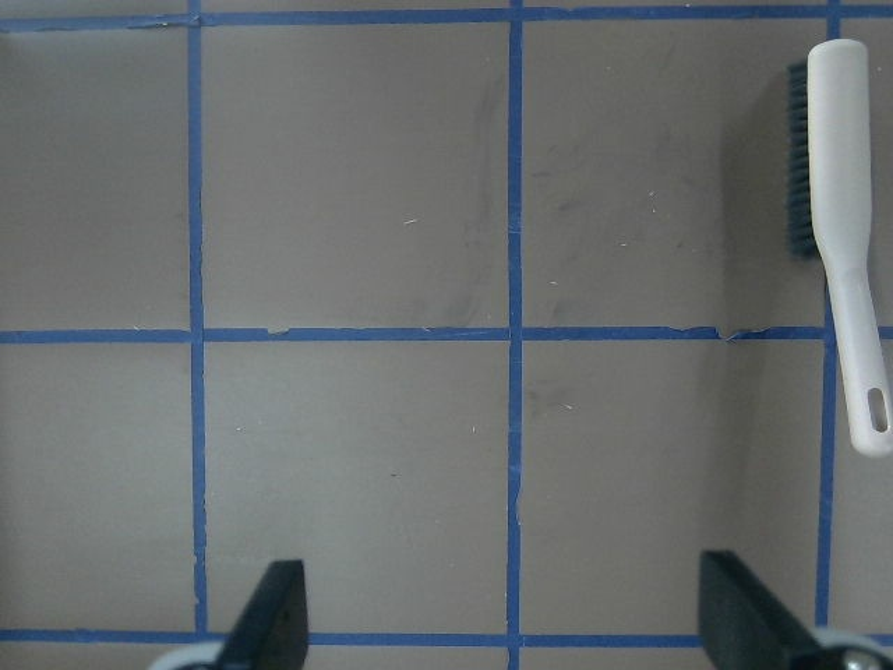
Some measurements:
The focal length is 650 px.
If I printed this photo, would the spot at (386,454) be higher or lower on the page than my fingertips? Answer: higher
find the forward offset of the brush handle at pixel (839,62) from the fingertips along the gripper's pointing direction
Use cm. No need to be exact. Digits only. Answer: 29
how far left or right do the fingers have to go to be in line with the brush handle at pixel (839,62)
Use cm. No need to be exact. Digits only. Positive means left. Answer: -24
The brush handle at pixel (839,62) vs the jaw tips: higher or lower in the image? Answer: higher
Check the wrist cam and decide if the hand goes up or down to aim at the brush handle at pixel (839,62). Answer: up
